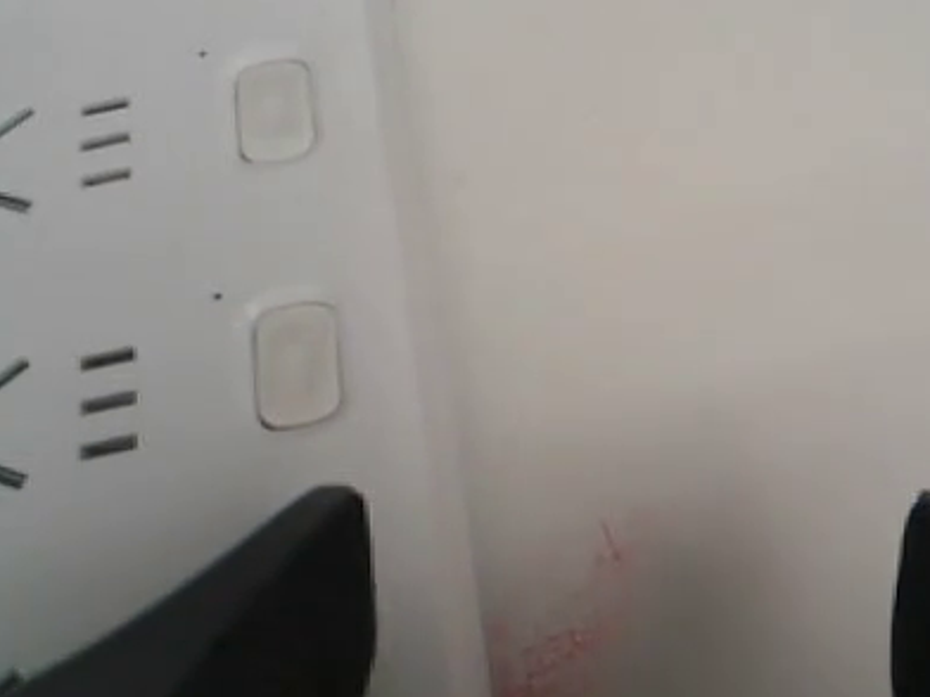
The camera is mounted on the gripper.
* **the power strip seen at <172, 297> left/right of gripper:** left
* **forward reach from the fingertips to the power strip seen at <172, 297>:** 5.3 cm
